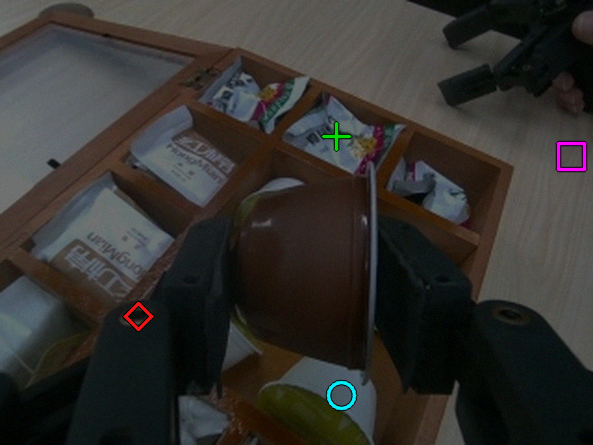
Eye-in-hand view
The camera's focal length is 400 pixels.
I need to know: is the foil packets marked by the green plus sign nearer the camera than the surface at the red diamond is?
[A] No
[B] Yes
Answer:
A
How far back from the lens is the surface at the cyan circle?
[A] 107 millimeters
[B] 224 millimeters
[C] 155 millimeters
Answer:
C
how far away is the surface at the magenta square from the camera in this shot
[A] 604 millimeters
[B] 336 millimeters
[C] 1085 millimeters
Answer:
B
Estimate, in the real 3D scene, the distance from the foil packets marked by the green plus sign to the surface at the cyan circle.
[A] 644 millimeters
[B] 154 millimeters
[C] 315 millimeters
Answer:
B
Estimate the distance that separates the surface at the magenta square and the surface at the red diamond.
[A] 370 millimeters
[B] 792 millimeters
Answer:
A
